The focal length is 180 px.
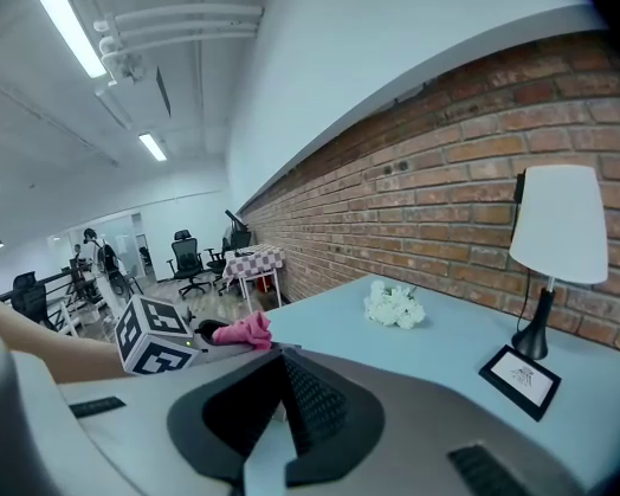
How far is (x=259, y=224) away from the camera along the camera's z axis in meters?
2.607

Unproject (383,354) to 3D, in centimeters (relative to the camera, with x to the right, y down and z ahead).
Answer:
(16.8, 23.0, 34.4)

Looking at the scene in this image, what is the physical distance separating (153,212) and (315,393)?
497.7 centimetres

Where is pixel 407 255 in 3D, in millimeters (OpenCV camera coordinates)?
(373, 24, 645)

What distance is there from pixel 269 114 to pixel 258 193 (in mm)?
1040

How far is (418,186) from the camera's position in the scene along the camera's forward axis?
552mm

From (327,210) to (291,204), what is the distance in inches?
19.93

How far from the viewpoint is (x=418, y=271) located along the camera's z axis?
61.4 centimetres

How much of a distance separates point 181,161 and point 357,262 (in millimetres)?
4722

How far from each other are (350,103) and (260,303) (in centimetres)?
223.4

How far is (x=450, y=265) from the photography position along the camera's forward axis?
505mm

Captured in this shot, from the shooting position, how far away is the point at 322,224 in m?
1.130

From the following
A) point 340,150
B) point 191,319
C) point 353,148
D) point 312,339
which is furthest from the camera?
point 340,150

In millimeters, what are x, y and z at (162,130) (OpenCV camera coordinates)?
(-2478, -2106, 2150)

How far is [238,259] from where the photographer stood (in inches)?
64.83

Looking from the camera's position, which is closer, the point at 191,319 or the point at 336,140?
the point at 191,319

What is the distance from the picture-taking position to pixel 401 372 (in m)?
0.288

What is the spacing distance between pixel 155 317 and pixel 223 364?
13.7 centimetres

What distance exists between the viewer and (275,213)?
1.878 m

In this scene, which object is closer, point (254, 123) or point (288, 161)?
point (288, 161)

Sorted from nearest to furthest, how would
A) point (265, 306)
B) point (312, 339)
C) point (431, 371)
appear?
point (431, 371) < point (312, 339) < point (265, 306)

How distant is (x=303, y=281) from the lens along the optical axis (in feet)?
5.141

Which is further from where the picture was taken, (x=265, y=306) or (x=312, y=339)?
(x=265, y=306)
